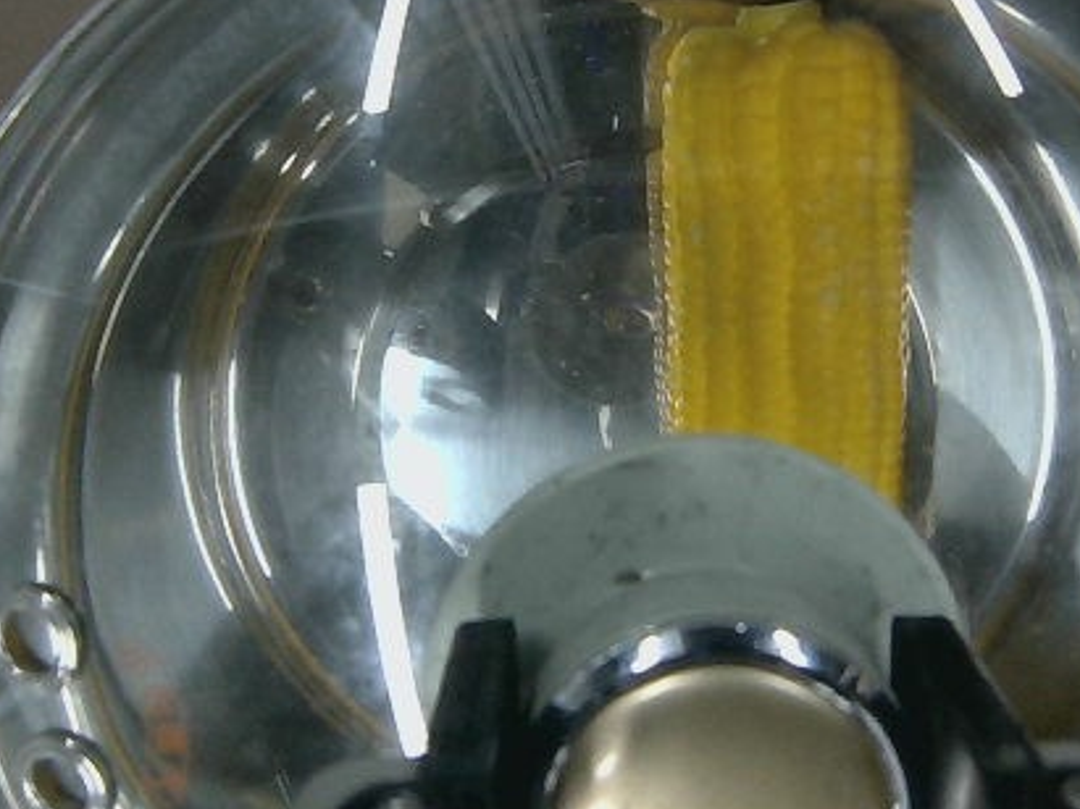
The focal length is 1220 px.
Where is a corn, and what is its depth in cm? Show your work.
Pixel: (779, 166)
Edge pixels: (655, 249), (907, 249)
Size in the image = 907 - 655 = 252 px
Physical size: about 4.7 cm
Depth = focal length * physical size / size in the image = 1220 * 4.7 / 252 = 22.8 cm
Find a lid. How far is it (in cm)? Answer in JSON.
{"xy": [295, 277], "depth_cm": 24.2}
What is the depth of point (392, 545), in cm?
26.8
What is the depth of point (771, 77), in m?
0.21
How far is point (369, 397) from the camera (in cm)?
26.3
